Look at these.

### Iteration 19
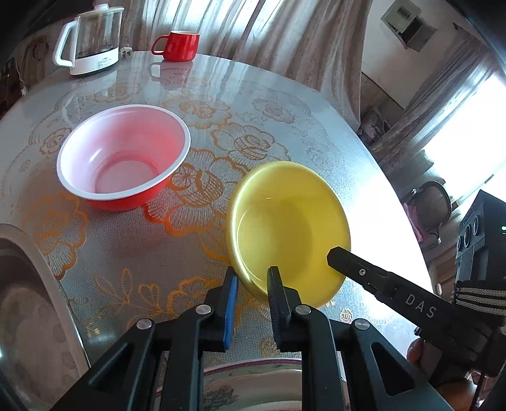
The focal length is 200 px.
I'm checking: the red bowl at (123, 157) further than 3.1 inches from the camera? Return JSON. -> {"result": true}

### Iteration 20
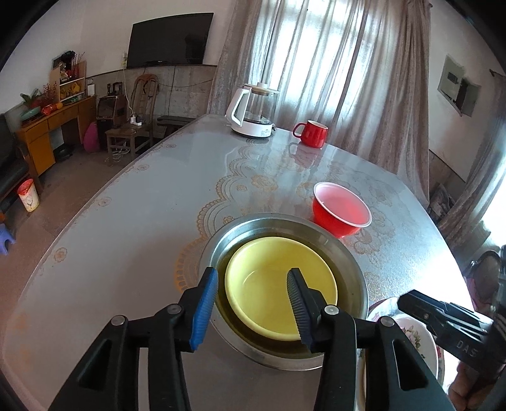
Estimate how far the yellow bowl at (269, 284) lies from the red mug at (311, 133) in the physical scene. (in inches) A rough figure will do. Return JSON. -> {"result_in": 23}
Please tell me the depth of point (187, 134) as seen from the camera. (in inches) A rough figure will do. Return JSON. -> {"result_in": 20}
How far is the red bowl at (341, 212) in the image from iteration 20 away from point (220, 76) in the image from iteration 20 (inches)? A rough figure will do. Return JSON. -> {"result_in": 69}
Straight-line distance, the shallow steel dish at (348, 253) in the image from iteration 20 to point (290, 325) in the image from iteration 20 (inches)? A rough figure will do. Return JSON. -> {"result_in": 4}
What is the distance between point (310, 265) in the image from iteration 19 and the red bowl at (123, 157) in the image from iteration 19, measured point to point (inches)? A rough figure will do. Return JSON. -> {"result_in": 8}
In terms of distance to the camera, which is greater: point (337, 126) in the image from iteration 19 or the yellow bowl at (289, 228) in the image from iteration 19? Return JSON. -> {"result": "point (337, 126) in the image from iteration 19"}
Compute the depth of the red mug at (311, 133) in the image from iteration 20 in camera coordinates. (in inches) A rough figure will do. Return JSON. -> {"result_in": 24}
